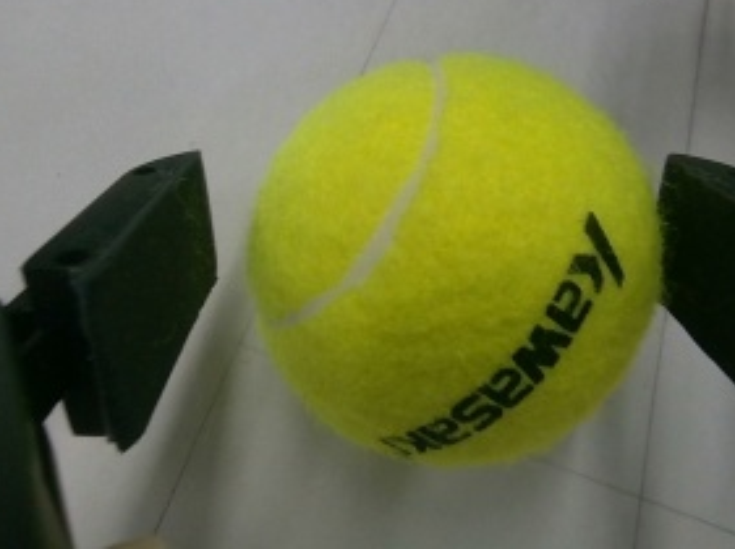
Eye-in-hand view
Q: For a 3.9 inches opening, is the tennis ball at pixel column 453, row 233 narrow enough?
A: yep
